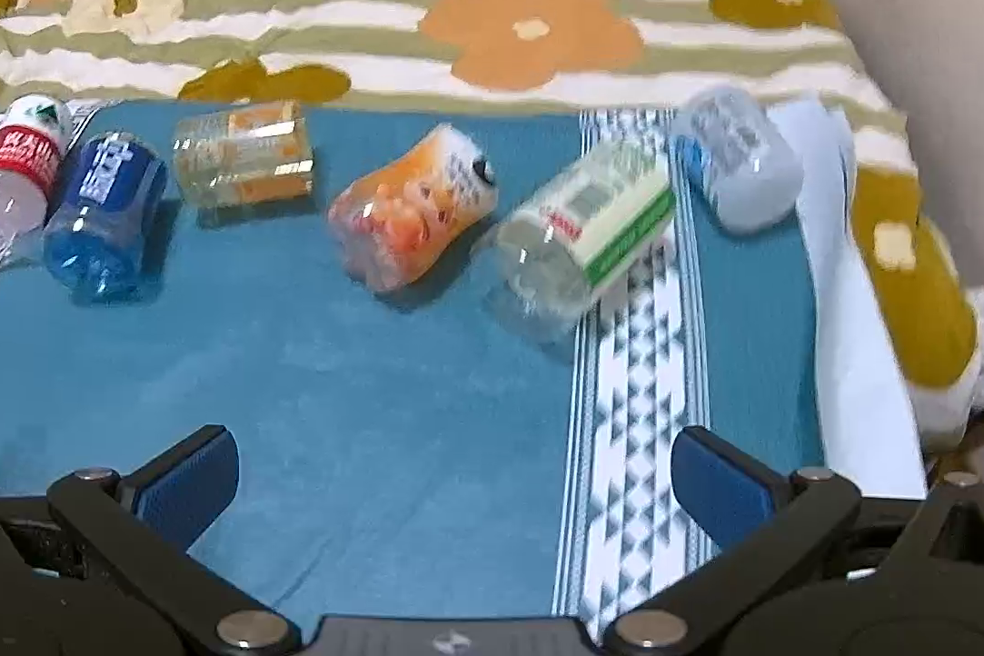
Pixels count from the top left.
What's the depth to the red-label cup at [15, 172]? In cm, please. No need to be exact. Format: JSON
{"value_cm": 38}
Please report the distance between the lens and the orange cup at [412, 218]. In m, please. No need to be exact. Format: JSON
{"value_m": 0.34}
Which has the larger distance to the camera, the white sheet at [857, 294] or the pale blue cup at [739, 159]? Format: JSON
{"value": "pale blue cup"}
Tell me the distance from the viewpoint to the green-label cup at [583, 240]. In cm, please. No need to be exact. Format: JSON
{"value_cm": 32}
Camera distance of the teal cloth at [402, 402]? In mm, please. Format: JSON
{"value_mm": 332}
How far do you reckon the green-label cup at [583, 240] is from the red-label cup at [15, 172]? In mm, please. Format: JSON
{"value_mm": 361}
